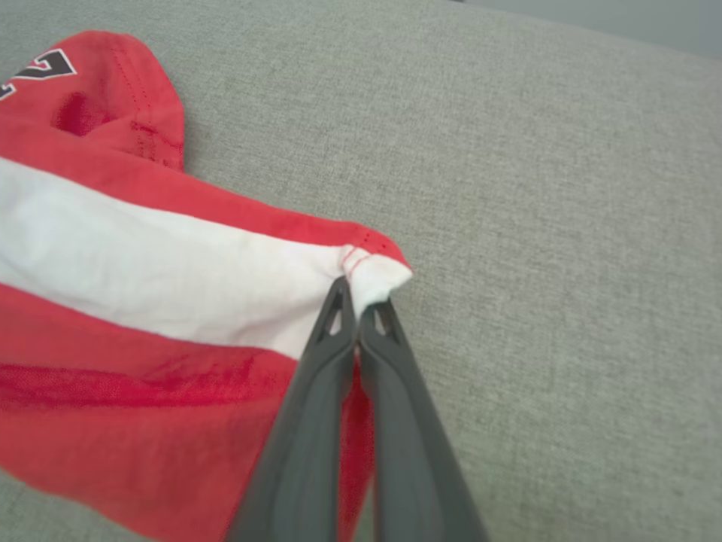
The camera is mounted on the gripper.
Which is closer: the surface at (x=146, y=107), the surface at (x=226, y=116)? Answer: surface at (x=146, y=107)
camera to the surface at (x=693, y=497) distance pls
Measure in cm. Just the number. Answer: 10.8
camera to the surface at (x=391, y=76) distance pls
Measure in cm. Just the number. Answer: 18.7
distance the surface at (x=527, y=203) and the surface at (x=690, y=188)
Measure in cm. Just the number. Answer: 8.0
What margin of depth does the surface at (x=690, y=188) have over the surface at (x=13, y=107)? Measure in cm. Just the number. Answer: 2.5
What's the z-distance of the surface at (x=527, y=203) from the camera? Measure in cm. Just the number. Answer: 15.2
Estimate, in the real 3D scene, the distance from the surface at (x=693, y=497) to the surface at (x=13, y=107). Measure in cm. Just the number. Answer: 27.5
